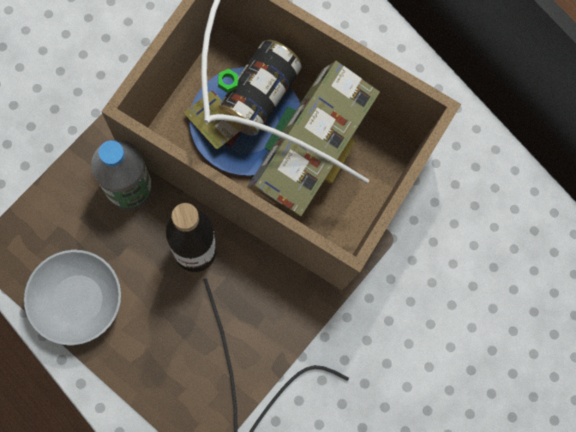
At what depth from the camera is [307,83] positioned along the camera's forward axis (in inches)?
47.28

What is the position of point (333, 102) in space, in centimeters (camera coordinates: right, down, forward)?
(5.9, -14.6, 102.2)

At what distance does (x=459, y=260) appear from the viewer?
116.0 centimetres

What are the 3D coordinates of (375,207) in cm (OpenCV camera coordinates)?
(12.9, -1.3, 116.5)

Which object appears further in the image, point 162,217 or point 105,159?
point 162,217

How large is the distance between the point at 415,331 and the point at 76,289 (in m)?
0.48

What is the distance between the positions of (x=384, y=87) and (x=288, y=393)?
17.40 inches

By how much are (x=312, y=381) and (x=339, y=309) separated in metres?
0.11

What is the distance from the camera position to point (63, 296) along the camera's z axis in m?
1.11

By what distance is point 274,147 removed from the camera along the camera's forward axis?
105.2cm

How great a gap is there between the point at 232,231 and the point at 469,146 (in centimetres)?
37.9

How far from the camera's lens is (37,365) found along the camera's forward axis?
1.88 meters

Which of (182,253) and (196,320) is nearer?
(182,253)

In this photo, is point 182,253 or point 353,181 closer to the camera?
point 182,253

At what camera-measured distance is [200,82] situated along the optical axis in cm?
119.0

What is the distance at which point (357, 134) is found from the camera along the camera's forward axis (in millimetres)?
1188

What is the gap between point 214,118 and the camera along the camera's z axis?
2.994ft
